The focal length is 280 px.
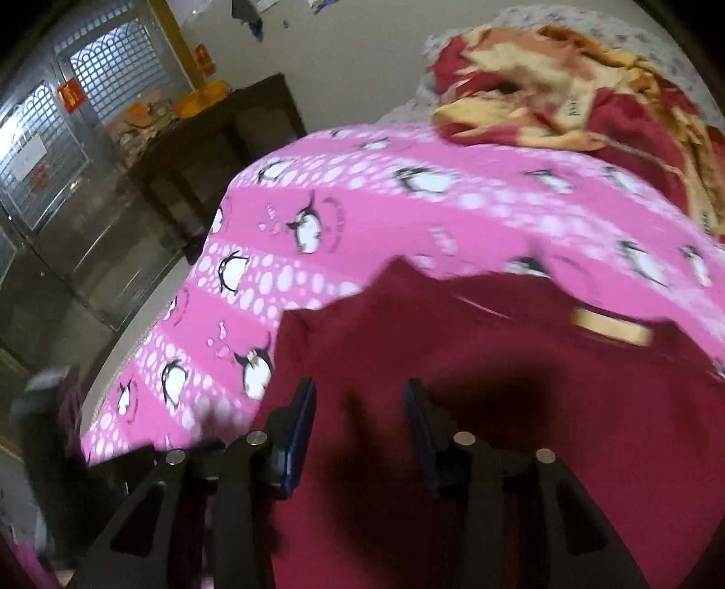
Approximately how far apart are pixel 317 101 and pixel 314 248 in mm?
1451

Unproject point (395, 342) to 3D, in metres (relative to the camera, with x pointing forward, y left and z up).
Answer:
(0.160, -0.022, -0.018)

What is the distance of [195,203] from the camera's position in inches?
43.08

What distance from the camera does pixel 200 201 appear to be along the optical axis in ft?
3.636

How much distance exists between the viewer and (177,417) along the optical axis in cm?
22.4

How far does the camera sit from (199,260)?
0.327m

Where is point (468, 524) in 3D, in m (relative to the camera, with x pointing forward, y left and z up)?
(0.045, -0.024, -0.047)

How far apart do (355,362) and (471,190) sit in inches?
6.04

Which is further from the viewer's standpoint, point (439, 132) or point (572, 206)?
point (439, 132)

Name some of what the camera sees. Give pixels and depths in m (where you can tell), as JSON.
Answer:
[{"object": "dark wooden cabinet", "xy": [239, 142], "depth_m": 1.724}, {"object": "pale label", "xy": [611, 329]}, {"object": "metal-grilled door", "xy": [67, 136]}]

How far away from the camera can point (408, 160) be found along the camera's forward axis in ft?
0.754

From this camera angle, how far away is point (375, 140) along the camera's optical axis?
0.292 metres

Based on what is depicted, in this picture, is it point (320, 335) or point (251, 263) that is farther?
point (251, 263)

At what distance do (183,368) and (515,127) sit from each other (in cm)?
48.2

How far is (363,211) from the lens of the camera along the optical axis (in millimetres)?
208

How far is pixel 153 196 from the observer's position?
1.399 meters

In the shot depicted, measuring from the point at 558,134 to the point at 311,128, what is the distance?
1534 mm

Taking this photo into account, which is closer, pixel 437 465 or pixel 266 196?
pixel 437 465
